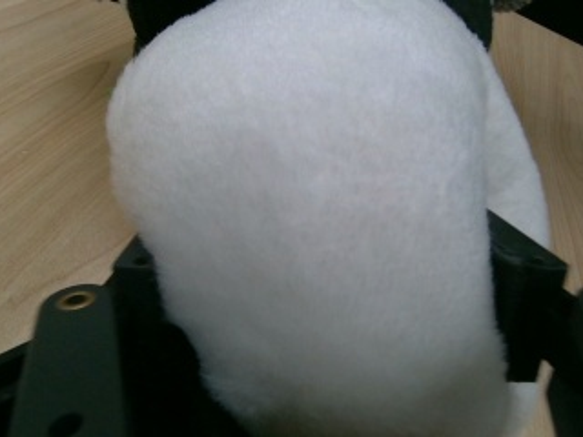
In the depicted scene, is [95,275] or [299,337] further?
[95,275]

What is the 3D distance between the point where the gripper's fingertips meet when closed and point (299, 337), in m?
0.05

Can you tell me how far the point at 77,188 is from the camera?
0.15 m

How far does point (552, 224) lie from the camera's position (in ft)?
0.77

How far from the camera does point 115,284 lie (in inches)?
2.88

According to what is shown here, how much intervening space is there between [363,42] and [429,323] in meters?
0.04

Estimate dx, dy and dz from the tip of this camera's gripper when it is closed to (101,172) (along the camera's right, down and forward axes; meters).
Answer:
(-0.086, -0.022, 0.051)

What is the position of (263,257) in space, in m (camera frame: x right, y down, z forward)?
(-0.004, 0.006, 0.062)

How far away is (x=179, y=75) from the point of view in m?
0.06

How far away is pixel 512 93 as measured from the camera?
32.7 centimetres

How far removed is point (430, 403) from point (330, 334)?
0.070 feet

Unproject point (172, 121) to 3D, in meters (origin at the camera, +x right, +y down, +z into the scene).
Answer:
(-0.019, -0.016, 0.063)

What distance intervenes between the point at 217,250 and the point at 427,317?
0.04 metres

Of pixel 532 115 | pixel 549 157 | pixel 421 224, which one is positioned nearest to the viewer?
pixel 421 224

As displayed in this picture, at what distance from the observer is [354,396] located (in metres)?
0.07

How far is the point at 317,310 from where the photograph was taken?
0.06 m

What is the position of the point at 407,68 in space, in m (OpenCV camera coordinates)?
(0.018, -0.023, 0.061)

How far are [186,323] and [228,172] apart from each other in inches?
1.32

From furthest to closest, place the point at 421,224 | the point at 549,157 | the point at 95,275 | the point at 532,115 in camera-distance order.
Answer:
the point at 532,115 → the point at 549,157 → the point at 95,275 → the point at 421,224

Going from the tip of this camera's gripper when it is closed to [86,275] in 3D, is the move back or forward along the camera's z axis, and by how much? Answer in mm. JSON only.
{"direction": "forward", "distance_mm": 24}

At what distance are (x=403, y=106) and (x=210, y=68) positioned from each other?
0.03 meters

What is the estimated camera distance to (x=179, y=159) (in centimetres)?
6.3

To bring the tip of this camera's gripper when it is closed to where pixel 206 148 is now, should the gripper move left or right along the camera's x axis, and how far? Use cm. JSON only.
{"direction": "left", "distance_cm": 1.9}

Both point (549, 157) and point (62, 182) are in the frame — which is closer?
point (62, 182)

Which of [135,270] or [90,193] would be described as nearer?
[135,270]

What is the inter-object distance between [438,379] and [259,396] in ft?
0.11

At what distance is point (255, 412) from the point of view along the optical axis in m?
0.08
